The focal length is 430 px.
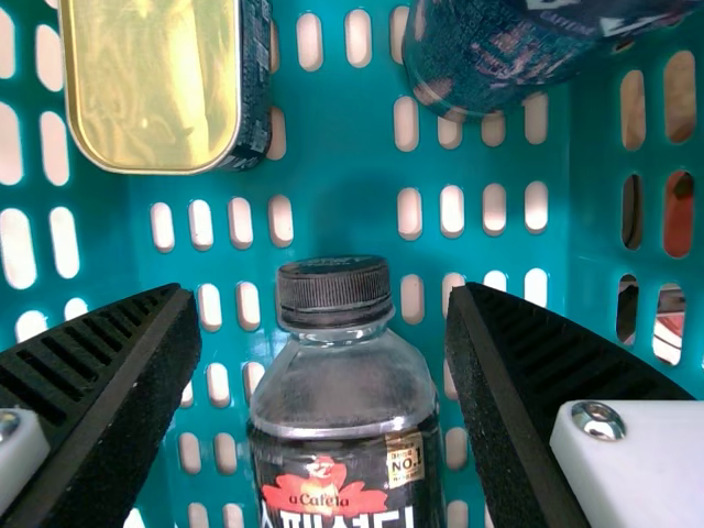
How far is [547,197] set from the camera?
7.14 inches

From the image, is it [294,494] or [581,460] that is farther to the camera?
[294,494]

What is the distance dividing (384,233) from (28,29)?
0.148m

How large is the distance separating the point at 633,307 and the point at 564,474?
0.117 metres

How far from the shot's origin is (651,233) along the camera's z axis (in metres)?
0.137

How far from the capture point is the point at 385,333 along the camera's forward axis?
15.3 cm

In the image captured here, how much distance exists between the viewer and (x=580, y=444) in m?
0.061

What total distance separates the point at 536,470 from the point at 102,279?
17.2 cm

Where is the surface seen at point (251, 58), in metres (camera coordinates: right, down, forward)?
(-0.034, -0.066, 0.143)

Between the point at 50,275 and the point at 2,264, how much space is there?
0.015 m

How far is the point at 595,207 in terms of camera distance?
0.164 m

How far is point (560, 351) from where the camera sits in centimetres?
9.0

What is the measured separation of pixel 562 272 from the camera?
7.31 inches

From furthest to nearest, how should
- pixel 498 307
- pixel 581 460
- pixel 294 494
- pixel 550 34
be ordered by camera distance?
1. pixel 294 494
2. pixel 498 307
3. pixel 550 34
4. pixel 581 460

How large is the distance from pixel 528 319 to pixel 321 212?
4.19 inches

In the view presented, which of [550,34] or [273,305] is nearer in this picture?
[550,34]

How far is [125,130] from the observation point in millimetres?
135

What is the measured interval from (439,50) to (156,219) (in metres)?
0.137

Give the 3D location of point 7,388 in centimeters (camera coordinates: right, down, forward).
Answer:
(-6.3, 2.4, 7.8)

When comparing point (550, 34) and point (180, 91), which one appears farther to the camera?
point (180, 91)

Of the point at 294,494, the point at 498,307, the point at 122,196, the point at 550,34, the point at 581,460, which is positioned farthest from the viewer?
the point at 122,196

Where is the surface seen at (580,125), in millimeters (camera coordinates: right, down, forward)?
(91, -52, 170)

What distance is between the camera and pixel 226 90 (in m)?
0.133
